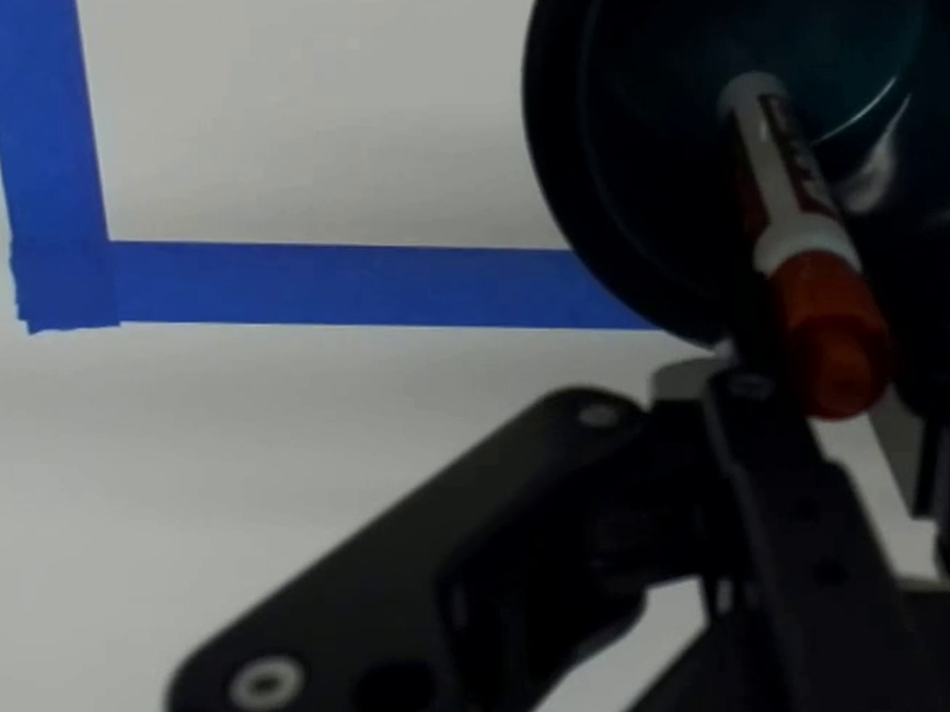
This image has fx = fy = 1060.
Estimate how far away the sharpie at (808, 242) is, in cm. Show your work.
Physical span ≈ 1.6 cm
Opposite edges: (752, 261), (845, 231)
Apparent span = sqrt((845 - 752)^2 + (261 - 231)^2) = 98 px
Depth = focal length * physical span / apparent span = 1060 * 1.6 / 98 = 17.3 cm
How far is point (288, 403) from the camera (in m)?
0.30
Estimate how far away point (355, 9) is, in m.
0.26
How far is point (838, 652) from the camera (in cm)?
7.7
